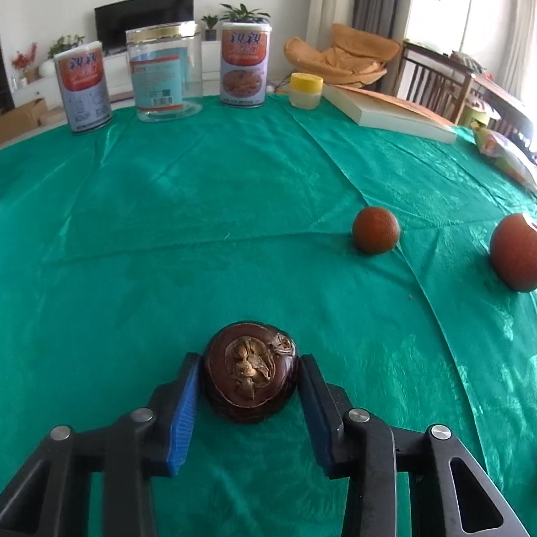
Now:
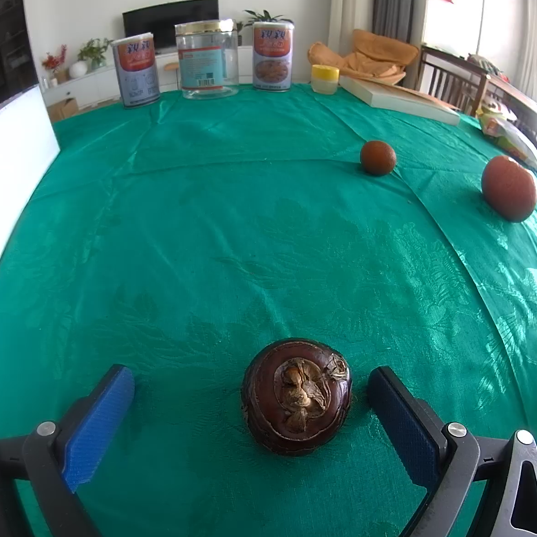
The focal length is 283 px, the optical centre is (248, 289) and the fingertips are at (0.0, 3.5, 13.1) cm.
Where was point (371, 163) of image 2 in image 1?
[368, 242]
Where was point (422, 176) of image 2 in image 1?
[425, 244]
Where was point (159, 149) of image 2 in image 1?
[96, 214]
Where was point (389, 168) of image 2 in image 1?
[390, 246]
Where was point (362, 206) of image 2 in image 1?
[353, 320]
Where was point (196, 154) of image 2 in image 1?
[139, 228]
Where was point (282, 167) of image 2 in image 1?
[248, 252]
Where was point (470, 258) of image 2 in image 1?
[472, 373]
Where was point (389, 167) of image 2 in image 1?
[390, 245]
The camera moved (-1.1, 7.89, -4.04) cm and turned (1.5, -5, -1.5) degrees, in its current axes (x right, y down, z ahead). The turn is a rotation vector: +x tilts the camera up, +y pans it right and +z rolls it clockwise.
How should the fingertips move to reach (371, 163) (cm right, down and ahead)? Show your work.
Same point in image 1: (368, 242)
Lens distortion: too large to triangulate
Depth ≈ 19.6 cm
Right of the camera ≈ 10.0 cm
Down from the camera ≈ -10.1 cm
From the fingertips = (right, down, depth) - fingertips = (10.0, -10.1, 19.6) - (0.0, 3.5, 13.1) = (10.0, -13.6, 6.5) cm
Between the fingers? no
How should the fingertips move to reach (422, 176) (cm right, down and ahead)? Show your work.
Same point in image 1: (425, 244)
Lens distortion: too large to triangulate
Depth ≈ 21.1 cm
Right of the camera ≈ 16.2 cm
Down from the camera ≈ -10.4 cm
From the fingertips = (right, down, depth) - fingertips = (16.2, -10.4, 21.1) - (0.0, 3.5, 13.1) = (16.2, -13.9, 8.0) cm
Between the fingers? no
